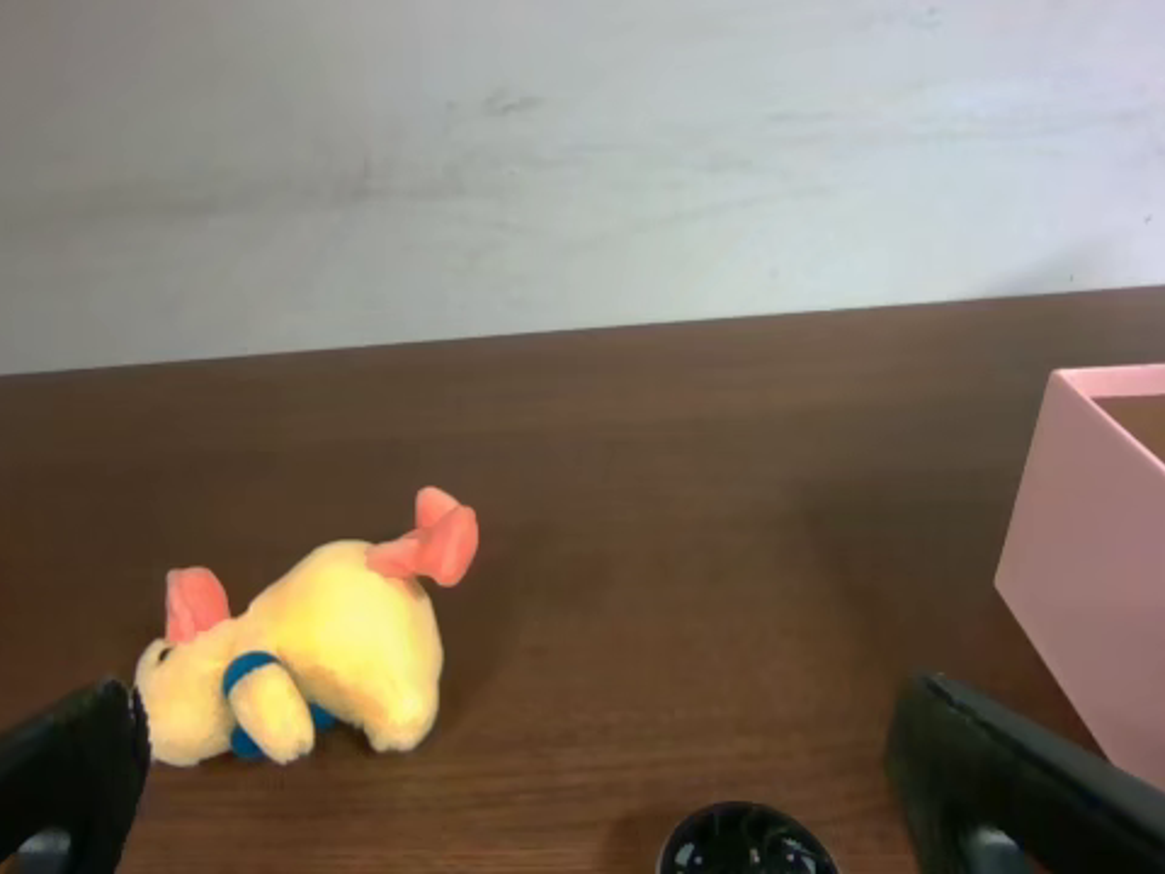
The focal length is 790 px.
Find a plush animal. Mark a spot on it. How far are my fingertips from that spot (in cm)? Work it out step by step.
Where the fingertips would meet: pixel (515, 718), depth ≈ 9.5 cm
Plush animal: pixel (328, 656), depth ≈ 28.3 cm
Forward = object depth - fingertip depth = 28.3 - 9.5 = 18.8 cm
Right of the fingertips ≈ -6.9 cm
Down from the fingertips ≈ 4.4 cm
Distance = √(forward² + right² + down²) = √(18.8² + (-6.9)² + 4.4²) = 20.5 cm
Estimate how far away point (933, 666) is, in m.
0.304
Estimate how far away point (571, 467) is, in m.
0.454
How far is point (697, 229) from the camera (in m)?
0.578
